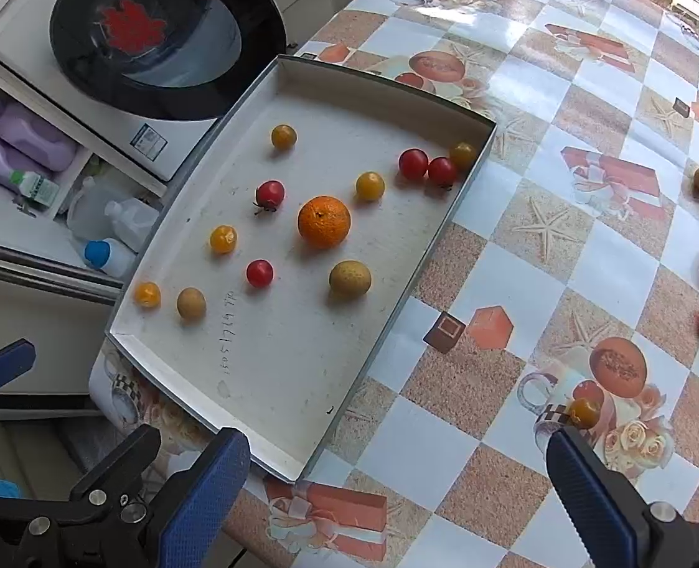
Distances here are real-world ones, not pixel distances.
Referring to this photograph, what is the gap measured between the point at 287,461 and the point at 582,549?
235 mm

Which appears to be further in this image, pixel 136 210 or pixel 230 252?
pixel 136 210

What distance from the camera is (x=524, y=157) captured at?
0.273m

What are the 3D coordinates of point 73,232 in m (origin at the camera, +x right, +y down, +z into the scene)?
(-0.727, -0.154, 0.806)

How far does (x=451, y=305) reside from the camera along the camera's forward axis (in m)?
0.260

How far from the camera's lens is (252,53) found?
584mm

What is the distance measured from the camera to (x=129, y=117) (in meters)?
0.761

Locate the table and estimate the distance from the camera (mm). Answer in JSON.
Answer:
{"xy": [562, 251], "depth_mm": 250}

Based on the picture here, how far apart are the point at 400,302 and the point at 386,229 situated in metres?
0.066

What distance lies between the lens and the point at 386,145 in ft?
0.969

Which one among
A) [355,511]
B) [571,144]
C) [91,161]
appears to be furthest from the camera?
[91,161]

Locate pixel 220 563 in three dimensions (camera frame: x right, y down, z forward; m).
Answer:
(-0.375, 0.721, 0.778)

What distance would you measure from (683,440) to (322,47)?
49.1cm

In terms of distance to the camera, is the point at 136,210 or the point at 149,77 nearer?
the point at 149,77

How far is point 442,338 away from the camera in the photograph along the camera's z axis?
0.256m

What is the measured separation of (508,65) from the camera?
0.296 meters

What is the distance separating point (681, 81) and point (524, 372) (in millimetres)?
379

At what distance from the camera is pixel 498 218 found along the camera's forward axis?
266mm
